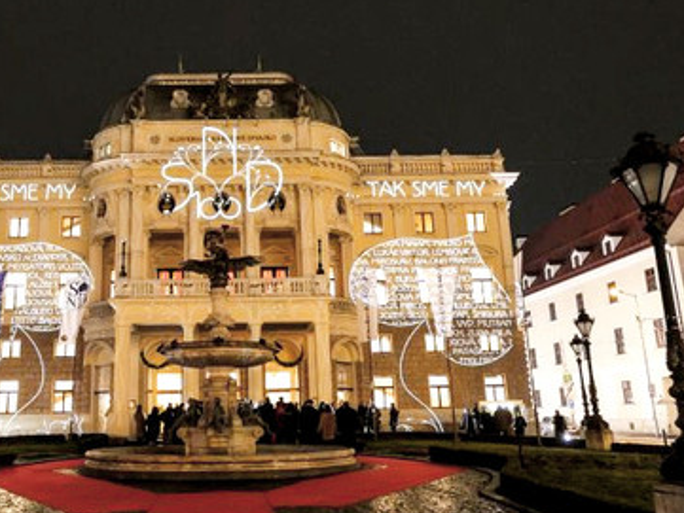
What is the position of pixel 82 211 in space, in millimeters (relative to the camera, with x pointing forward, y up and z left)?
(37528, 3141, 17406)

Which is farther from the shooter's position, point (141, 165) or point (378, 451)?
point (141, 165)

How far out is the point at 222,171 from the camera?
3679 cm

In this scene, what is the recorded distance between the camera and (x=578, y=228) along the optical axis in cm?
5636

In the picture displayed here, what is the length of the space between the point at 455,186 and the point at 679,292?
16.4 metres

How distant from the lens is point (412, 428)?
36.6 metres

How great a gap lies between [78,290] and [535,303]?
41565mm

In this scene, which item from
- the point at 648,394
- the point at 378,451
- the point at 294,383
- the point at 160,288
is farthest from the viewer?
the point at 648,394

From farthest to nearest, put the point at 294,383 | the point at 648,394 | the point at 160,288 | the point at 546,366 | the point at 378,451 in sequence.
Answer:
the point at 546,366 > the point at 648,394 > the point at 294,383 > the point at 160,288 > the point at 378,451

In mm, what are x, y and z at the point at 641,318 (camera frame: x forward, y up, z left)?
(45620, -4538, -20226)

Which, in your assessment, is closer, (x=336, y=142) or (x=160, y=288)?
(x=160, y=288)

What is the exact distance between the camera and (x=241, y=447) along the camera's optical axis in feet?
50.9

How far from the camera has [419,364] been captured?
1520 inches

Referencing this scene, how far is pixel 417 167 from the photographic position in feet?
140

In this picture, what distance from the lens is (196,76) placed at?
4092 centimetres

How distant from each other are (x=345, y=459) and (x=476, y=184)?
29571 millimetres

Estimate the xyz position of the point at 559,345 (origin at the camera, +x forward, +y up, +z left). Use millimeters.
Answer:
(54649, -7798, -18076)

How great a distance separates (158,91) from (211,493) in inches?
1317

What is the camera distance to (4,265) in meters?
34.6

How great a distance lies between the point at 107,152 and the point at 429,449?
27.4 metres

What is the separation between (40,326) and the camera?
3390 centimetres

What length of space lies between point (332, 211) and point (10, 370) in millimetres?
22590
